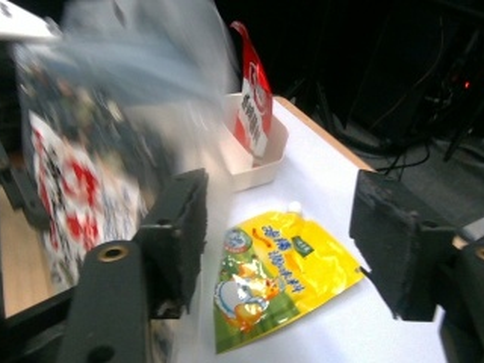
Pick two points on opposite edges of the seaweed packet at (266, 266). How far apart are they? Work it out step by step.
Physical span ≈ 14.2 cm
Opposite edges: (244, 221), (294, 320)
Span in pixels = √((294 − 244)² + (320 − 221)²) = 111 px
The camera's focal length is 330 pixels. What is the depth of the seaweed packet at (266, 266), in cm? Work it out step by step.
Depth = focal length × physical span / span in pixels = 330 × 14.2 / 111 = 42.2 cm
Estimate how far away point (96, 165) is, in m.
0.147
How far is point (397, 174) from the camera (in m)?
1.660
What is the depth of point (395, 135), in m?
1.679
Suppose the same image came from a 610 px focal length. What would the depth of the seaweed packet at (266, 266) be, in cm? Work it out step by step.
Depth = focal length × physical span / span in pixels = 610 × 14.2 / 111 = 78.0 cm
